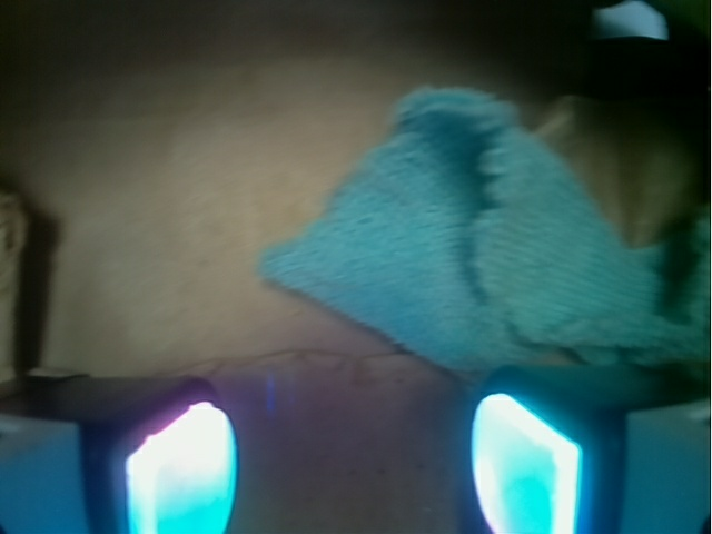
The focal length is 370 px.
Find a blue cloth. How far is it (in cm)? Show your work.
Pixel: (463, 244)
Edge pixels: (455, 368), (559, 160)
Size in the image = sqrt((559 - 455)**2 + (368 - 160)**2) = 233 px
True size ~ 4.9 cm
Distance from the camera = focal length * true size / size in the image = 370 * 4.9 / 233 = 7.8 cm
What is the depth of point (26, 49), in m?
0.073
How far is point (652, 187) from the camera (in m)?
0.087
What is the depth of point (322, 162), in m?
0.086
